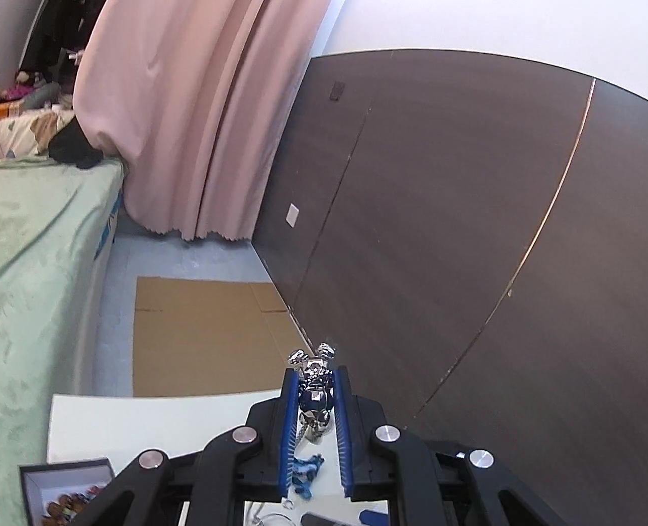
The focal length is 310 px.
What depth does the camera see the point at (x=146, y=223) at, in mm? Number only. 1474
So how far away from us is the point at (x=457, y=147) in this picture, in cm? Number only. 73.0
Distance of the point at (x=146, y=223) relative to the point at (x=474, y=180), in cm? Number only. 154.3
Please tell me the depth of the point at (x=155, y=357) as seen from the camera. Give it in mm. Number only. 893
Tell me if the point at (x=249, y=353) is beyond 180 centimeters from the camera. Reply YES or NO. NO
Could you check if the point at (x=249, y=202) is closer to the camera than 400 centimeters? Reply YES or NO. YES
